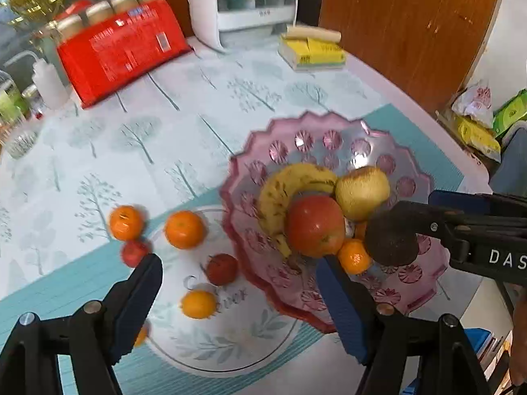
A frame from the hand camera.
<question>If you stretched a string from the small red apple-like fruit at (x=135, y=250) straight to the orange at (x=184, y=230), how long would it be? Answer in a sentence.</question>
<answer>The vector from the small red apple-like fruit at (x=135, y=250) to the orange at (x=184, y=230) has a length of 6.2cm.</answer>
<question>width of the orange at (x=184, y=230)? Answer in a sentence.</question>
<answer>Edge to edge, the orange at (x=184, y=230) spans 4.6cm.</answer>
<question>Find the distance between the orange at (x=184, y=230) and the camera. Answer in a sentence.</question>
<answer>The camera sees the orange at (x=184, y=230) at a depth of 26.5cm.</answer>
